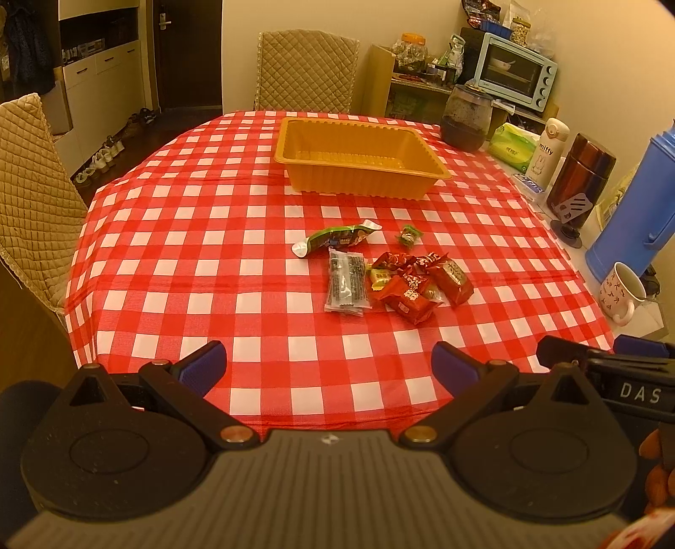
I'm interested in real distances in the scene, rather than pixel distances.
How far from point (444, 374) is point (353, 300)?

21.6 centimetres

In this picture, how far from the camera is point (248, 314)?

33.1 centimetres

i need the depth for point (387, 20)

119.1 centimetres

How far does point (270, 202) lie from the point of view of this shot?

47.8 centimetres

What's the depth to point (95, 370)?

7.5 centimetres

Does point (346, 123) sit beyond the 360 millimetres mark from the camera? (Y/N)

Y

